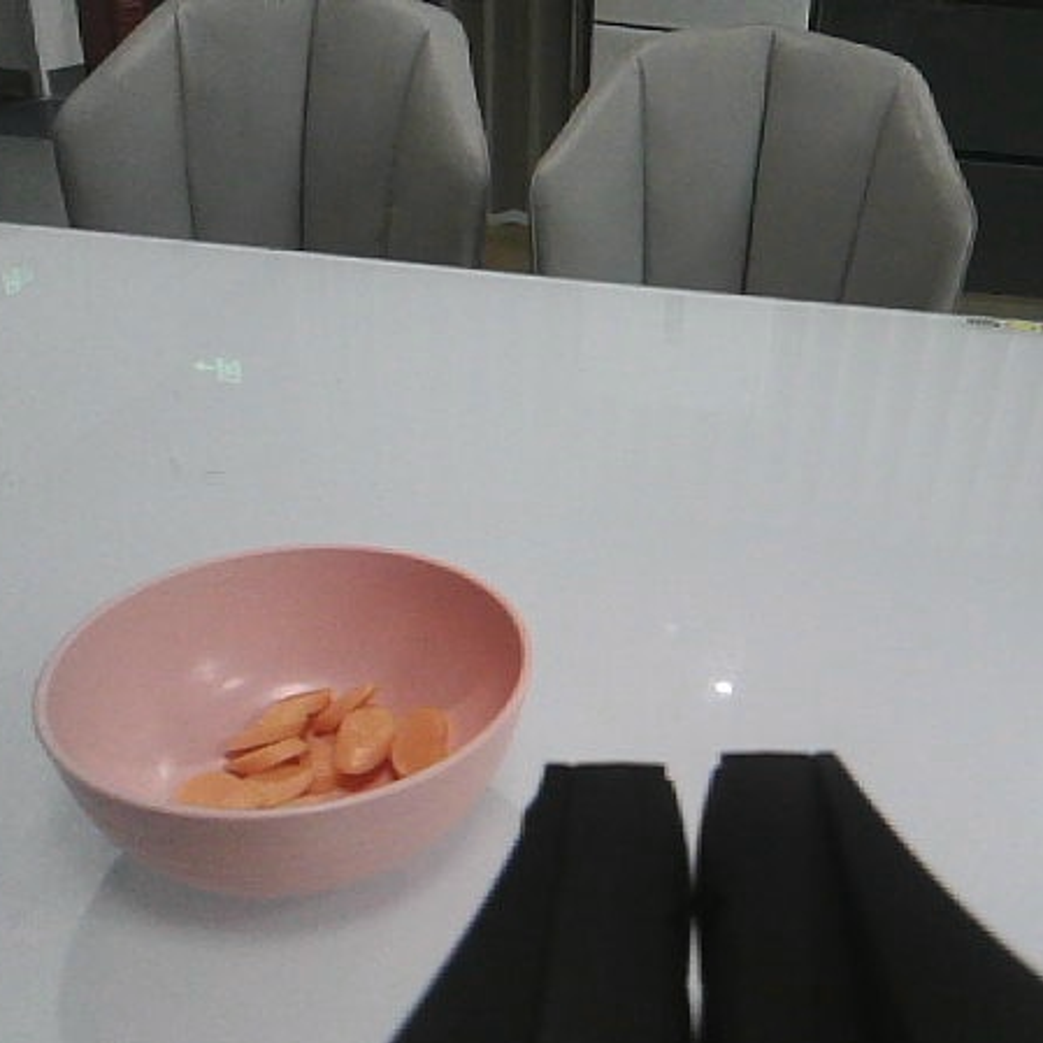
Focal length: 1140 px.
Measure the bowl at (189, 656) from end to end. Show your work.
True span ≈ 12.3 cm
Edge pixels: (36, 721), (514, 721)
Span in the image = 514 - 36 = 478 px
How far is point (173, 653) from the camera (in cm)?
36.9
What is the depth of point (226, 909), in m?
0.326
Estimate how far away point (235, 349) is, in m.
0.712
